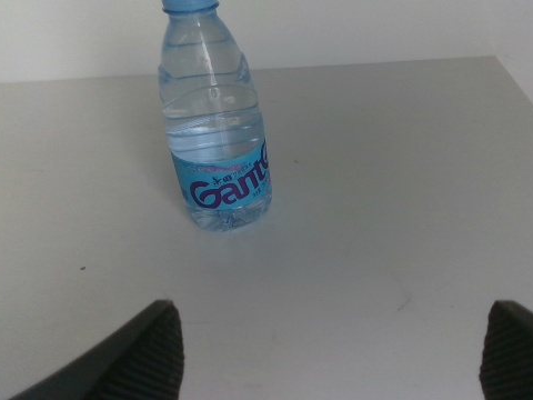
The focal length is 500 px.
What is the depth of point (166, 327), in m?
0.106
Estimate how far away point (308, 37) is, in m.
0.611
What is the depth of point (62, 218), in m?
0.391
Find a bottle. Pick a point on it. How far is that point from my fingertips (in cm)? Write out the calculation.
Where the fingertips would meet: at (331, 337), depth ≈ 11.9 cm
Bottle: at (208, 92), depth ≈ 31.3 cm
Ahead = object depth − fingertip depth = 31.3 − 11.9 = 19.4 cm
Right of the fingertips ≈ -6.5 cm
Down from the fingertips ≈ -10.0 cm
Distance = √(ahead² + right² + down²) = √(19.4² + (-6.5)² + (-10.0)²) = 22.8 cm
